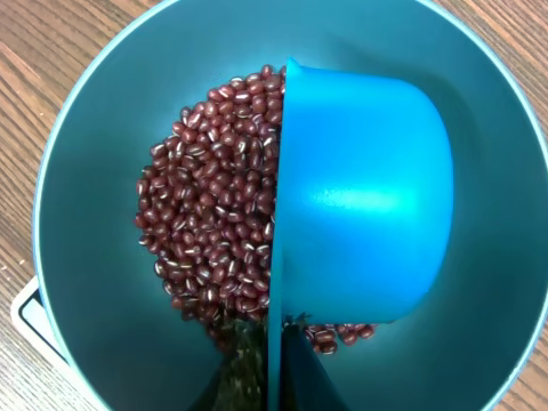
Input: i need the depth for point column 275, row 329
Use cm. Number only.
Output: 7.9
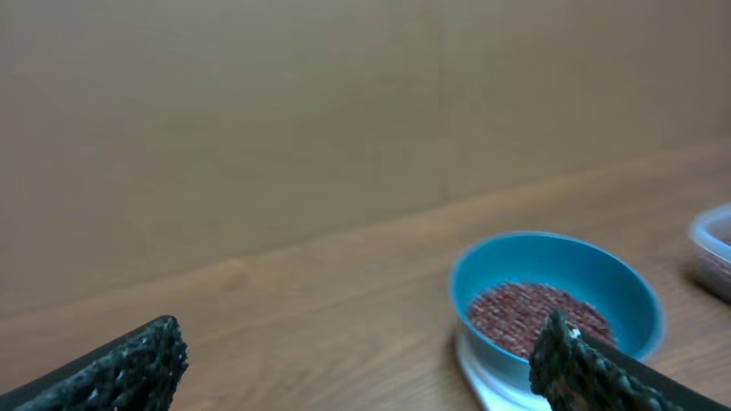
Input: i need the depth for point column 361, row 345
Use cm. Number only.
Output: 41.7
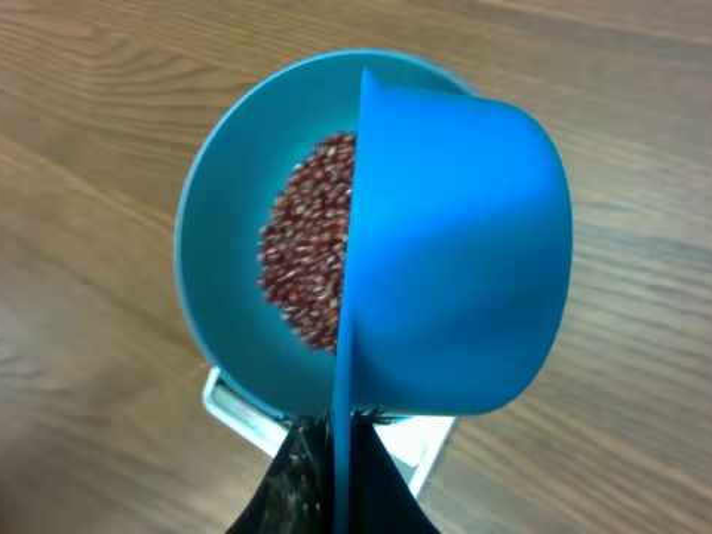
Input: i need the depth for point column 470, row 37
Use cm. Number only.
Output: 30.2
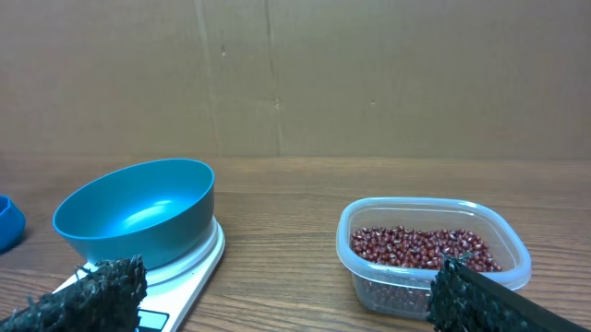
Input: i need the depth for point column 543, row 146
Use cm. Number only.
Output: 53.6
